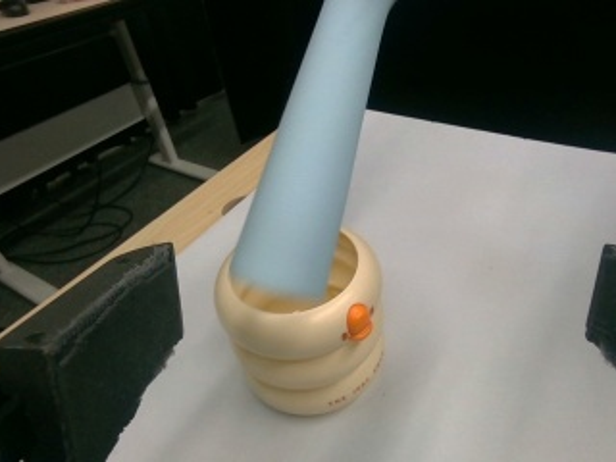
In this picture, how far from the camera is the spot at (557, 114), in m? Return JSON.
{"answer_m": 0.621}
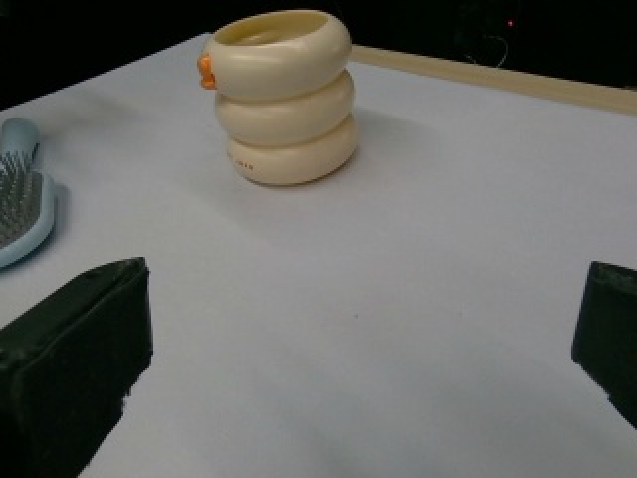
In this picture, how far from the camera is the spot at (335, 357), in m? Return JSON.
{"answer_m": 0.205}
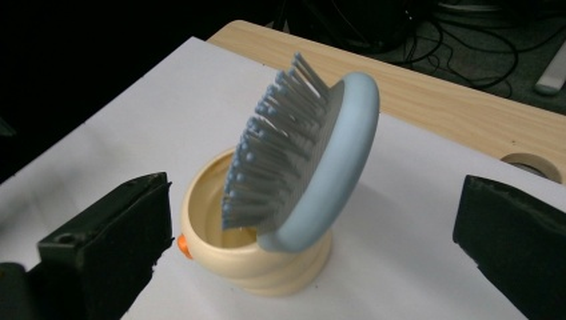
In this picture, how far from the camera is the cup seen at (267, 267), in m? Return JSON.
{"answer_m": 0.187}
